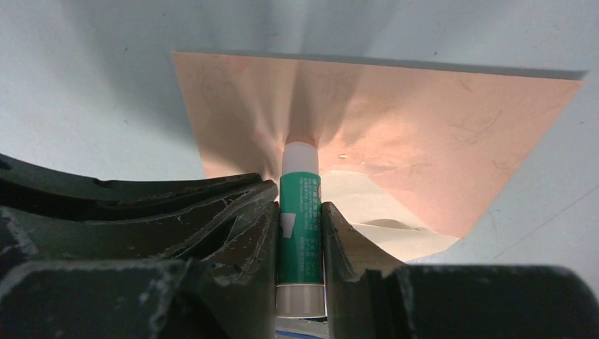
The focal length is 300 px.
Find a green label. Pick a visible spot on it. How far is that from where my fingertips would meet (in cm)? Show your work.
Where the fingertips would meet: at (300, 205), depth ~ 14.9 cm
Green label: at (300, 254), depth ~ 12.2 cm
Forward = object depth - fingertip depth = 12.2 - 14.9 = -2.7 cm
Right of the fingertips ~ 0.0 cm
Down from the fingertips ~ 1.7 cm
Distance = sqrt(forward**2 + right**2 + down**2) = sqrt((-2.7)**2 + 0.0**2 + 1.7**2) = 3.2 cm
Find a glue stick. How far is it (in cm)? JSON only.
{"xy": [300, 285], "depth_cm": 11.7}
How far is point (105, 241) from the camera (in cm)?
8.6
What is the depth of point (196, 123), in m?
0.15
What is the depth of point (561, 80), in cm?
11.4
